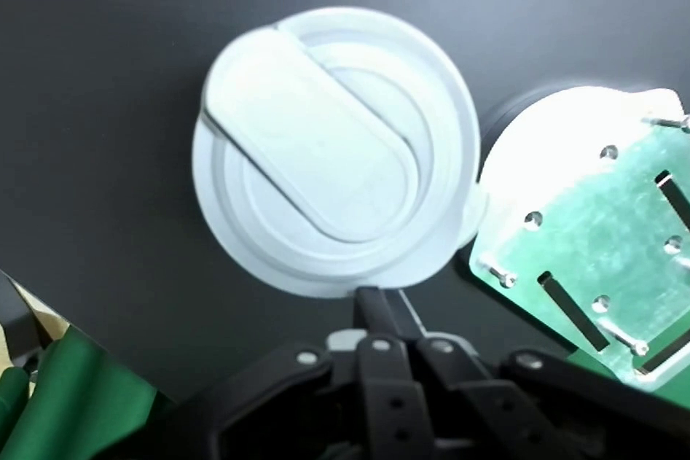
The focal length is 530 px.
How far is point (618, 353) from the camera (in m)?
0.452
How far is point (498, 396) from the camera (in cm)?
10.0
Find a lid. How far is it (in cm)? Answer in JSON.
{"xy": [336, 144], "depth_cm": 15.2}
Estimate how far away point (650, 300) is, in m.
0.438
